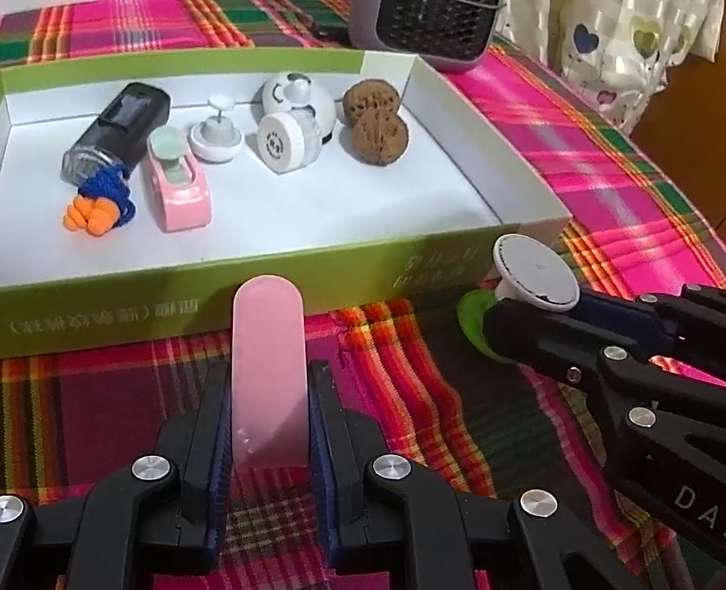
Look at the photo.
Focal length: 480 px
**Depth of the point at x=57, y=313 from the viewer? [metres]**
Its depth is about 0.116 metres.

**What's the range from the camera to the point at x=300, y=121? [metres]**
0.200 metres, roughly.

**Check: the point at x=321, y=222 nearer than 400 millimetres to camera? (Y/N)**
Y

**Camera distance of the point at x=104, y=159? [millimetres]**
Its depth is about 163 millimetres.

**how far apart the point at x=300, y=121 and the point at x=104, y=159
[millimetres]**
The distance is about 86 millimetres.

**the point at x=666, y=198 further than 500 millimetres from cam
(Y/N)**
N

